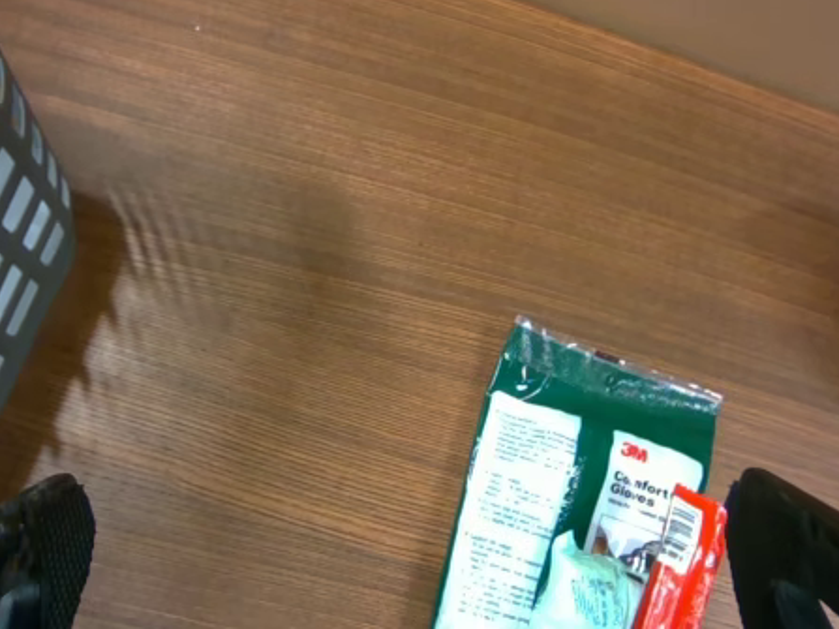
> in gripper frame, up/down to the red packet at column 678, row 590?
down 20.8 centimetres
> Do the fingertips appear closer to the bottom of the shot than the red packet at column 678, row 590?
no
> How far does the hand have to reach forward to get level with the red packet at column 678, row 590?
14.5 centimetres
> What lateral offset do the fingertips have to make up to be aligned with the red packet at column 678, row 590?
right 14.2 centimetres
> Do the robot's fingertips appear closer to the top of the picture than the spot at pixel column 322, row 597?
yes
